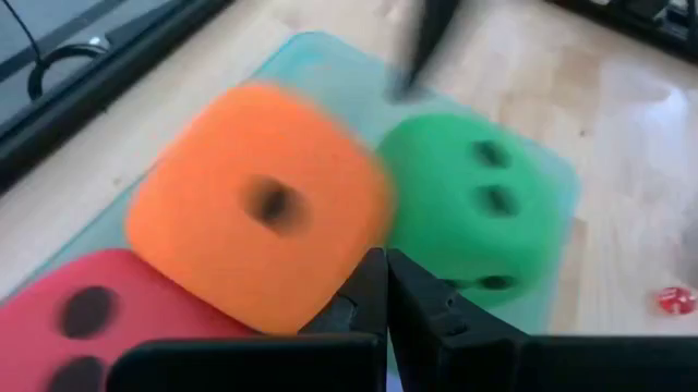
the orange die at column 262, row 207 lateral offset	left: 4.3 centimeters
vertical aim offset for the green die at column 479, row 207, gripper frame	up: 0.4 centimeters
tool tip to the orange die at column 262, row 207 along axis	2.4 centimeters
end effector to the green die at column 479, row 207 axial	3.6 centimeters
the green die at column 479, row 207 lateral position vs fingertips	right: 4.1 centimeters
